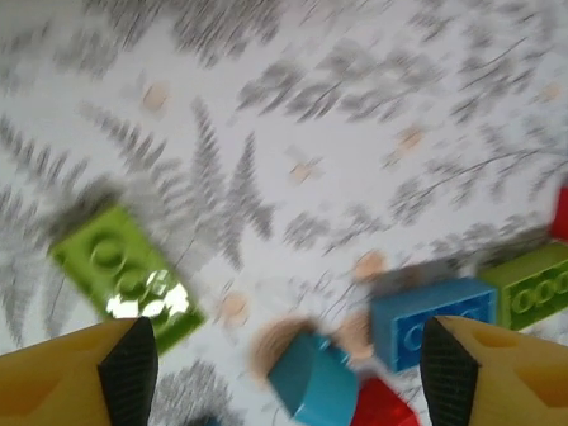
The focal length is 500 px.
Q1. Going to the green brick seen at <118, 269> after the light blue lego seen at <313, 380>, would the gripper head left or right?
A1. left

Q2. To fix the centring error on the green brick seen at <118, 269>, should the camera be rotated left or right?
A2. left

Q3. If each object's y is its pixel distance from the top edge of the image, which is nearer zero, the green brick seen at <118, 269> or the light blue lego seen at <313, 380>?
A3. the green brick

